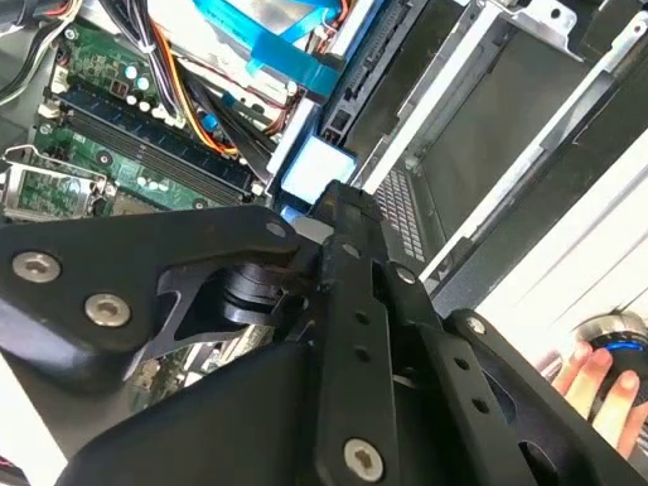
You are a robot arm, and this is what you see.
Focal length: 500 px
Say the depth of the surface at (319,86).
The depth is 14.6 centimeters.
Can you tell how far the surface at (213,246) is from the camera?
Close to 10.0 centimeters.
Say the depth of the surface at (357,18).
18.0 centimeters from the camera.
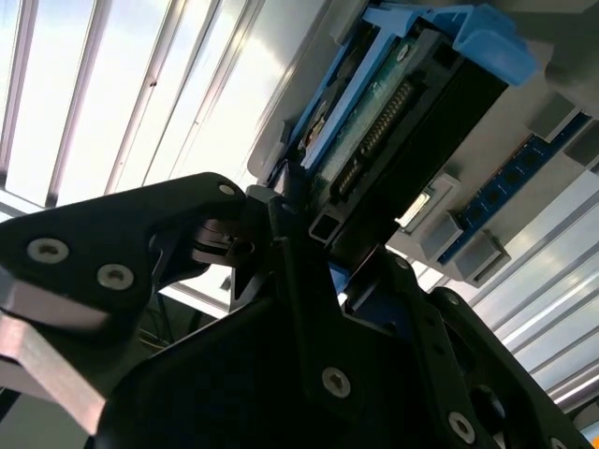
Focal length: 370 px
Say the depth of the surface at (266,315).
The depth is 8.4 centimeters.
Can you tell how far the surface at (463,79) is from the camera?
Close to 9.1 centimeters.
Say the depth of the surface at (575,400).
39.7 centimeters from the camera.
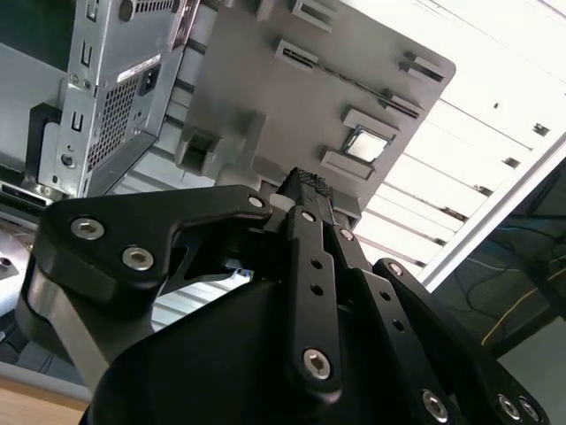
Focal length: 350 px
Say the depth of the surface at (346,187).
The depth is 38.8 centimeters.
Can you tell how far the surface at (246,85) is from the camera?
Close to 33.6 centimeters.
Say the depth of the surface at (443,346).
9.9 centimeters from the camera.
